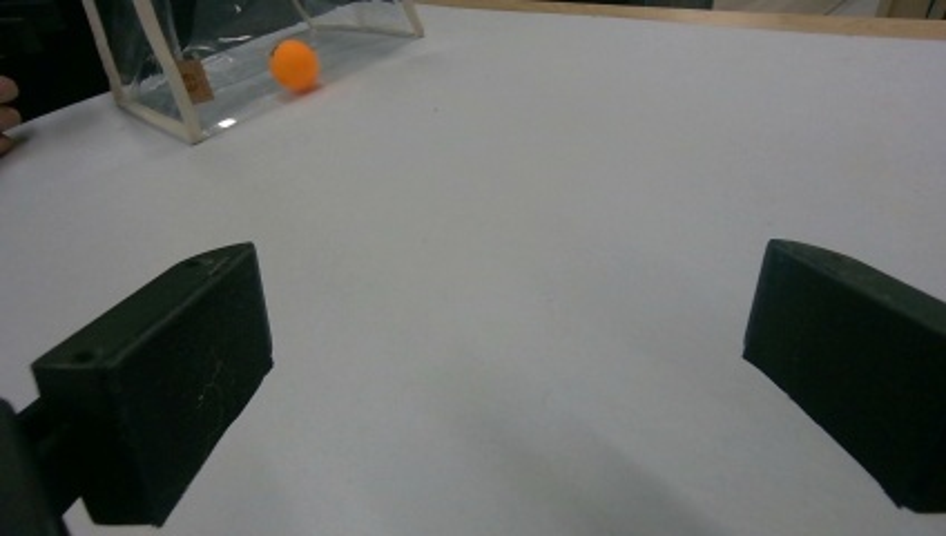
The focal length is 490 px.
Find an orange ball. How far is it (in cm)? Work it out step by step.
Position in the image: (293, 59)
Opposite edges: (294, 41), (294, 90)
Size in pixels = 90 - 41 = 49 px
Physical size ~ 4.0 cm
Distance = focal length * physical size / size in pixels = 490 * 4.0 / 49 = 40.0 cm
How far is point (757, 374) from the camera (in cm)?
14.8
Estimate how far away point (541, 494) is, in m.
0.133
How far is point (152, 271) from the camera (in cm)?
25.3
